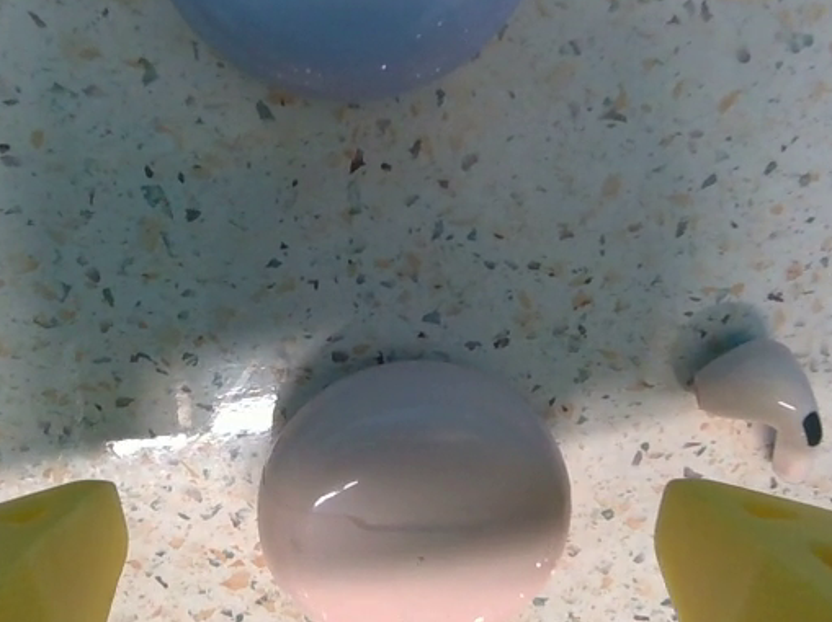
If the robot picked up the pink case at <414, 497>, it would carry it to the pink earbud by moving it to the right in the frame.
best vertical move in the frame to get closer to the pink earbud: up
